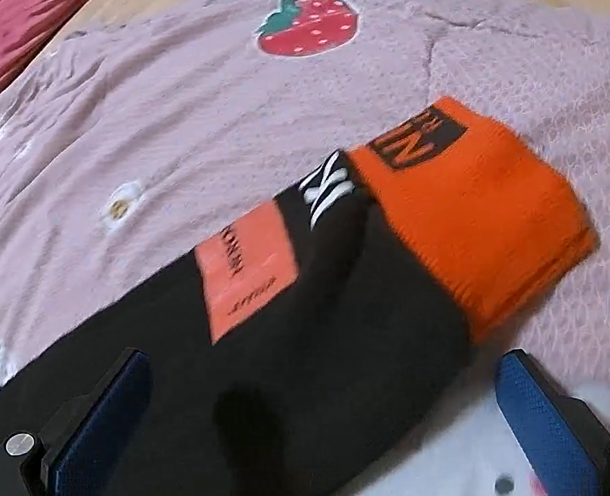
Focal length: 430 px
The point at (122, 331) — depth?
The depth is 6.8 inches.
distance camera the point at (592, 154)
The point at (592, 154) sits about 4.4 inches away.
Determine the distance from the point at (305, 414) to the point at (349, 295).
Roughly 1.4 inches in a straight line.
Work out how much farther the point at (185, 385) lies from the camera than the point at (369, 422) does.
1.5 inches behind.
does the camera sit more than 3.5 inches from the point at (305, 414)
Yes
